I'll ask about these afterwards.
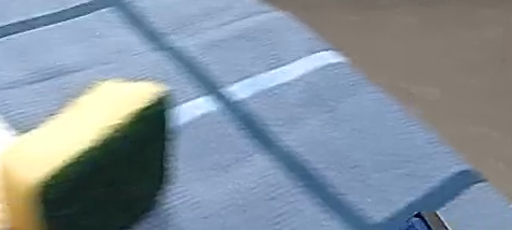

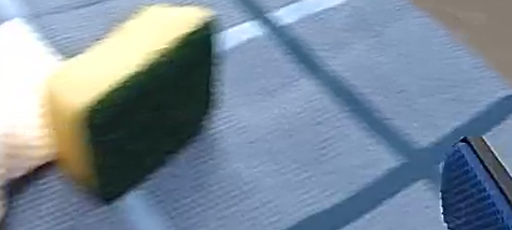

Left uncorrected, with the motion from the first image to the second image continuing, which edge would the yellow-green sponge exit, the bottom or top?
top
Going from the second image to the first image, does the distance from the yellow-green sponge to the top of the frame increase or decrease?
increase
